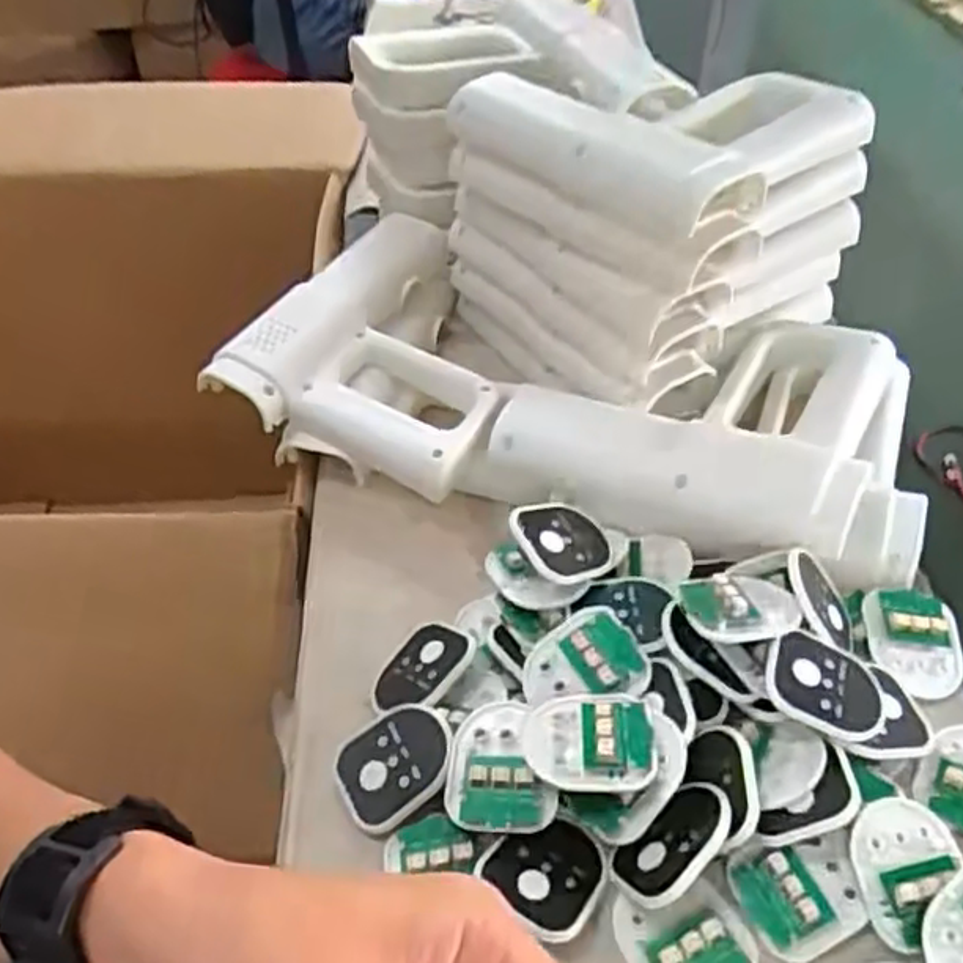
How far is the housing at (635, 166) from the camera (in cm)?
58.6
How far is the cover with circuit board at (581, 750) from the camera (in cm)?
41.2
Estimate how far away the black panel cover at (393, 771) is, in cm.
43.3
